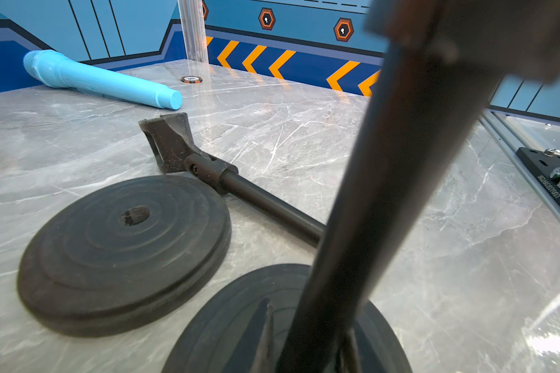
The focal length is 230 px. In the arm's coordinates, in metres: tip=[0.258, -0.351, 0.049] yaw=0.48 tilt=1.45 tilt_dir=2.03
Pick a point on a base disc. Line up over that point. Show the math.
Base disc: pixel (125, 254)
Spot straight below the gripper: (297, 355)
Offset right in the picture ≈ -0.098 m
Offset up in the picture ≈ 0.033 m
Picture right, in the arm's axes = (cos(yaw), sin(yaw)) = (cos(0.48), sin(0.48)) = (0.887, 0.462)
Picture up, in the arm's axes = (-sin(yaw), cos(yaw)) = (-0.462, 0.887)
Move = offset right · picture right + offset up · picture up = -0.098 · (0.887, 0.462) + 0.033 · (-0.462, 0.887) = (-0.102, -0.016) m
Target = tip + move = (0.258, -0.351) + (-0.102, -0.016) = (0.156, -0.367) m
Length of the move = √((-0.102)² + (-0.016)²) = 0.103 m
Lined up to begin with (within 0.02 m)? 0.103 ≥ 0.02, so no
